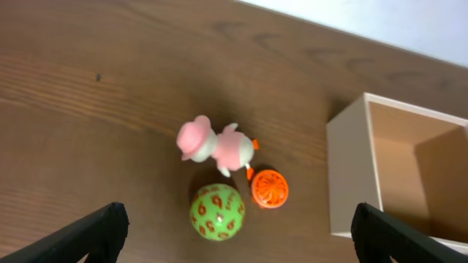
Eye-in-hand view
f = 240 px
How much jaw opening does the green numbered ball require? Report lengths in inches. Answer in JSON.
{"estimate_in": 2.5}
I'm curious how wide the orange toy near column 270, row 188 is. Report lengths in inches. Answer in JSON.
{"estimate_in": 2.1}
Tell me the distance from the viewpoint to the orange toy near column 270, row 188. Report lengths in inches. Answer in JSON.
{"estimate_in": 12.9}
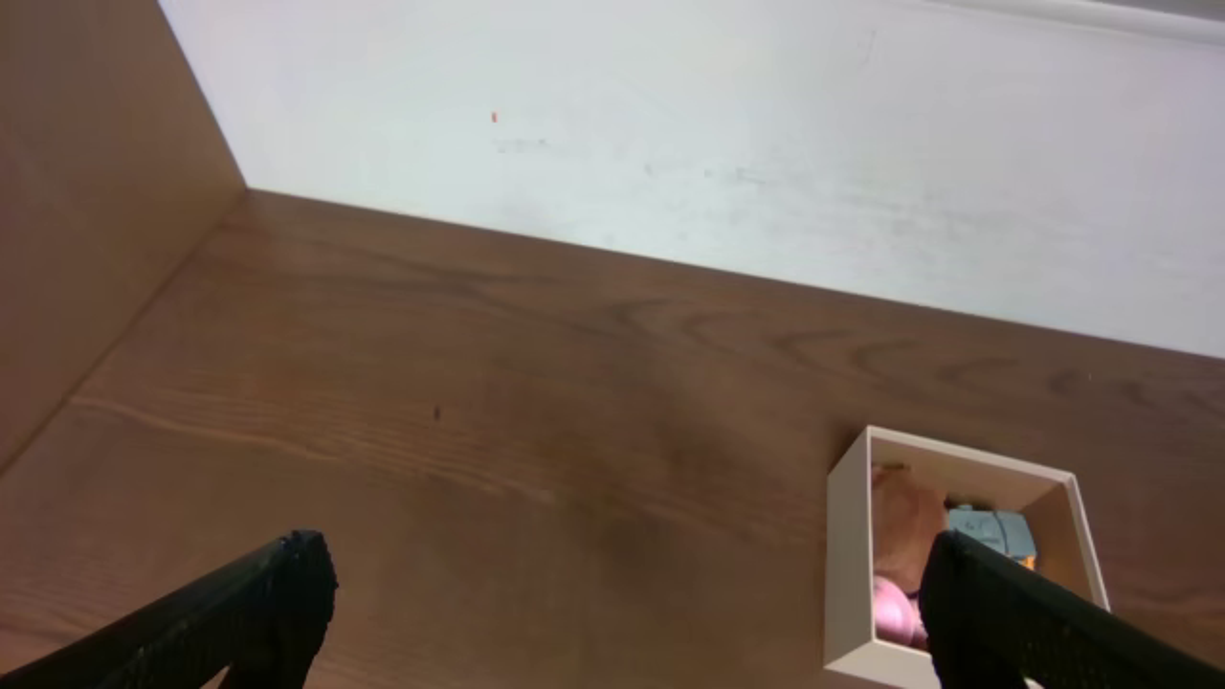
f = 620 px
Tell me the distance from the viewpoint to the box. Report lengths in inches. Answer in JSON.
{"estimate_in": 22.1}
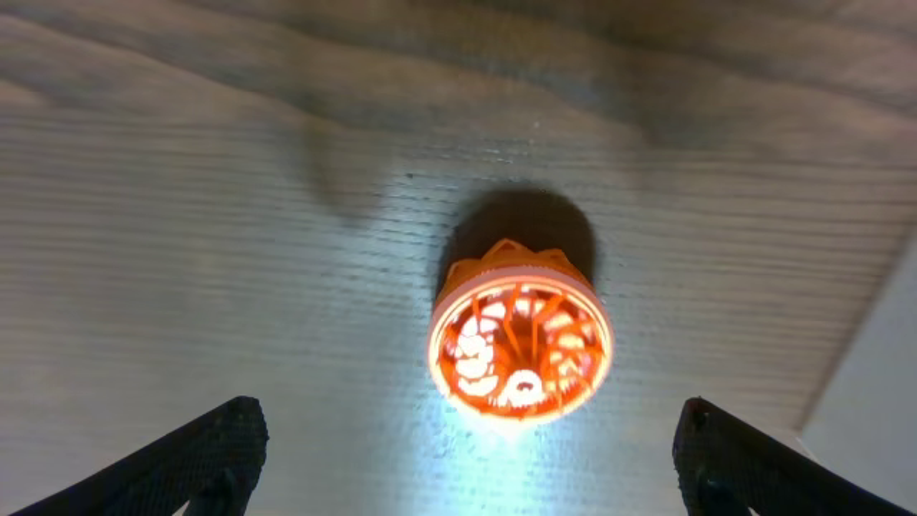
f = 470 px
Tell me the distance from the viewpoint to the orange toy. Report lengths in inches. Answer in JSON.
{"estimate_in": 4.8}
